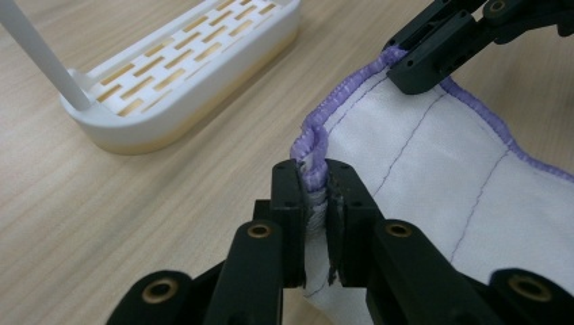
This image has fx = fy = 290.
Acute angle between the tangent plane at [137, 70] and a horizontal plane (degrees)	1°
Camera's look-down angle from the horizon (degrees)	59°
